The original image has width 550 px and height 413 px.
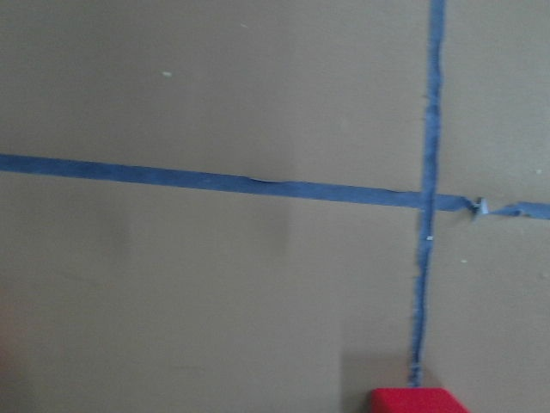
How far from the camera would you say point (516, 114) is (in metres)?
0.249

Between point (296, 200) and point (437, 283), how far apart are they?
0.341ft

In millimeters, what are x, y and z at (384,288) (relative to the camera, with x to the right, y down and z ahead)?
(68, 50, 249)

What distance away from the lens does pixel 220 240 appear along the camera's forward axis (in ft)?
0.789

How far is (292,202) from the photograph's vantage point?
24.2 centimetres

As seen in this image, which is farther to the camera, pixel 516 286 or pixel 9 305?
pixel 516 286

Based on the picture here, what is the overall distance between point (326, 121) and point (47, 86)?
0.533 ft

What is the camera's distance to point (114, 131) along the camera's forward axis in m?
0.232

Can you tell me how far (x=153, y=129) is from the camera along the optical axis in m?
0.234

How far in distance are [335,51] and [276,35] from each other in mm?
36

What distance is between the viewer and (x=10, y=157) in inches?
9.01

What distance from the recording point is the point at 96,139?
23.2cm

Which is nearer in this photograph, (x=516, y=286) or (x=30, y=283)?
(x=30, y=283)

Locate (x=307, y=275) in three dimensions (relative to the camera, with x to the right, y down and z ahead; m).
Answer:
(0.020, 0.041, 0.245)

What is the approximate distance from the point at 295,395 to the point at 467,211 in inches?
6.19

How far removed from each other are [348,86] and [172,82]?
104 millimetres

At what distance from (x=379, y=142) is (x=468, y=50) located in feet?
0.260

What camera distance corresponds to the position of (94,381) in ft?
0.785

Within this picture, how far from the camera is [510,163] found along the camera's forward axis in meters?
0.250

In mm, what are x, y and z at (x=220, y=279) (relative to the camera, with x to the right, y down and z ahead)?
(-33, 43, 242)
